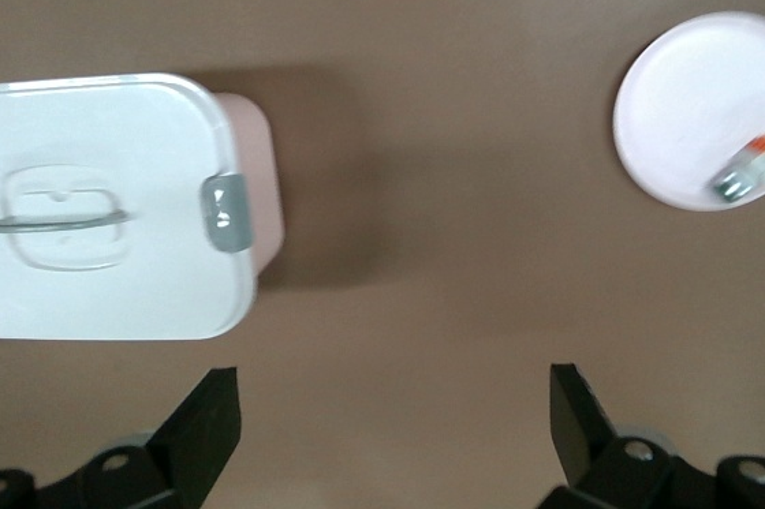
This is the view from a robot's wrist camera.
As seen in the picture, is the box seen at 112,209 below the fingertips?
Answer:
No.
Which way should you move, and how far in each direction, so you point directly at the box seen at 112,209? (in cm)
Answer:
26.2 centimeters left and 0.3 centimeters up in the gripper's frame.
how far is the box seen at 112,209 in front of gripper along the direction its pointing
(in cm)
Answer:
Approximately 29.8 centimeters.
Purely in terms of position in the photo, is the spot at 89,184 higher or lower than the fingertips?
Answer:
The spot at 89,184 is higher in the photo.
